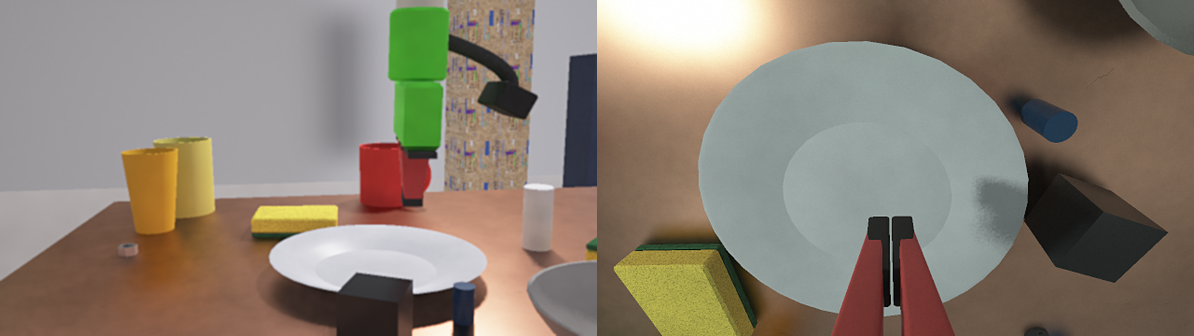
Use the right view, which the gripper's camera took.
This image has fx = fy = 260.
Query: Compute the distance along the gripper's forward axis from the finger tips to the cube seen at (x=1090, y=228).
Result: Roughly 27 mm.
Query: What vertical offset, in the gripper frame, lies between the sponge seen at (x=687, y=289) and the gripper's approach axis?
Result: Down 101 mm.
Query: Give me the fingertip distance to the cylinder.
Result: Roughly 100 mm.
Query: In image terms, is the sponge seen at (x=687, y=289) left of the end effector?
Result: Yes.
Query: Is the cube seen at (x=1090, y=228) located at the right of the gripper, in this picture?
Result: Yes.
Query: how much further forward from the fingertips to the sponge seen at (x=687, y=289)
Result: Roughly 58 mm.
